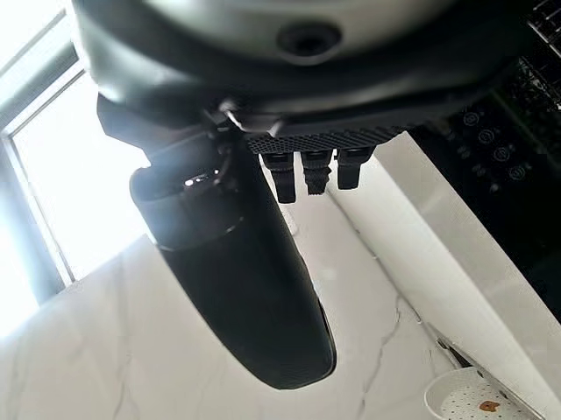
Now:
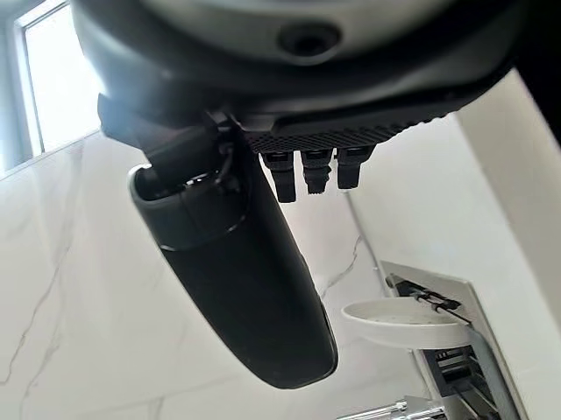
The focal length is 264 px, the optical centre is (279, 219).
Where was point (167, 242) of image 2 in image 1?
on the gripper
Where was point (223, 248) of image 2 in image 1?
on the gripper
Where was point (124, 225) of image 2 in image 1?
[178, 327]
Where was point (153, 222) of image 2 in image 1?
on the gripper
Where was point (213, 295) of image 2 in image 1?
on the gripper
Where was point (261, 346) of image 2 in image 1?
on the gripper
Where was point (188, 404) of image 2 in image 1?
out of view
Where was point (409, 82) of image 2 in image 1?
on the gripper
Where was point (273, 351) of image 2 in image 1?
on the gripper
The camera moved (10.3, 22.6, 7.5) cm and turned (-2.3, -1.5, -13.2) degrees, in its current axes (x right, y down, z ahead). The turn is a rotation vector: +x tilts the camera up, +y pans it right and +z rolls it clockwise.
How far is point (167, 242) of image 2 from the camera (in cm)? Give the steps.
Match in image 1: it moves with the camera, so can't triangulate
Depth by eye: about 6.9 cm
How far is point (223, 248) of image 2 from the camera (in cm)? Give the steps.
Match in image 1: it moves with the camera, so can't triangulate
Depth by eye: about 6.8 cm
